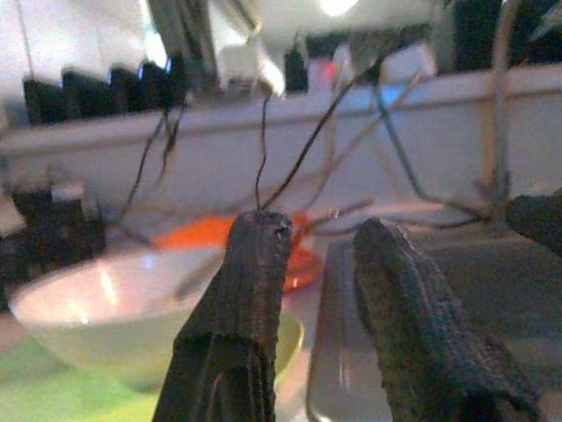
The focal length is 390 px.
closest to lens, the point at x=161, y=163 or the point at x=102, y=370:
The point at x=102, y=370
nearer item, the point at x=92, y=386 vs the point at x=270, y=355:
The point at x=270, y=355
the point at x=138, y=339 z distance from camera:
8.2 in
